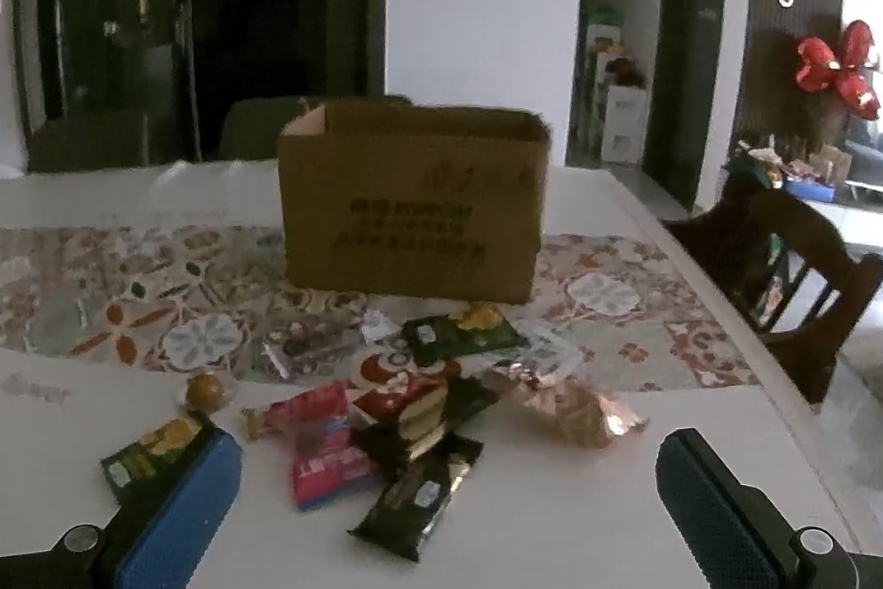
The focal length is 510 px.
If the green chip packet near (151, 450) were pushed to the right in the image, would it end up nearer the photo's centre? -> Yes.
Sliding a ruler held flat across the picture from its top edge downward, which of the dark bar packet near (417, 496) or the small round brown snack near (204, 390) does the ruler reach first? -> The small round brown snack.
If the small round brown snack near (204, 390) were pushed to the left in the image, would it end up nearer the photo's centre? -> No.
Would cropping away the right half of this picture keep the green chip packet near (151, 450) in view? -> Yes.
